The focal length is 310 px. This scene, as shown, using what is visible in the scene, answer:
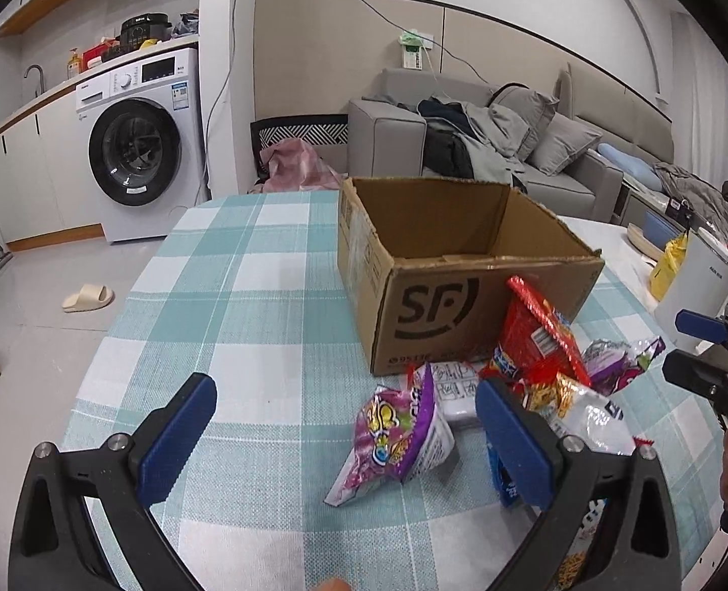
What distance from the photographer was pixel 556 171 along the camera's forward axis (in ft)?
4.28

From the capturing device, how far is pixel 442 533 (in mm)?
152

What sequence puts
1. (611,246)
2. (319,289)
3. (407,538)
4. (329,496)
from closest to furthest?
1. (407,538)
2. (329,496)
3. (319,289)
4. (611,246)

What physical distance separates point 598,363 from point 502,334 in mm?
84

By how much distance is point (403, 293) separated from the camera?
19.6 centimetres

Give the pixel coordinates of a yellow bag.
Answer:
(667, 266)

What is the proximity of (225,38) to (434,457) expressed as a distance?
141.9cm

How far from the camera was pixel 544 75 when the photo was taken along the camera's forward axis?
1453 mm

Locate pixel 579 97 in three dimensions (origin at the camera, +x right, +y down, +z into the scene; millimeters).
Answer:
(1533, -1344, 1437)

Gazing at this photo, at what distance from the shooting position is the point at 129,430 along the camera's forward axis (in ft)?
0.59

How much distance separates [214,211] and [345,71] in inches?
57.75

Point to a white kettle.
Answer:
[697, 289]

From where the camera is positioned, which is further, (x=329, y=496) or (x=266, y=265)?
(x=266, y=265)

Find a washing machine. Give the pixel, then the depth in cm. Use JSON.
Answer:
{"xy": [142, 148], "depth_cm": 105.1}

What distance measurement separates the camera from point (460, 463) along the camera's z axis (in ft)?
0.63

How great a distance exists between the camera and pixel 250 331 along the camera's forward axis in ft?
0.92

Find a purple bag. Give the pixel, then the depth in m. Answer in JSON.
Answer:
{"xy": [395, 440], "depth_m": 0.152}

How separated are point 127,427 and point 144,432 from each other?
188 millimetres

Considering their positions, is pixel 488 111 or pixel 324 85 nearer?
pixel 488 111

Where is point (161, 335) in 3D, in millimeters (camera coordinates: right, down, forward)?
(-201, 41, 262)

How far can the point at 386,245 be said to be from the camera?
359mm
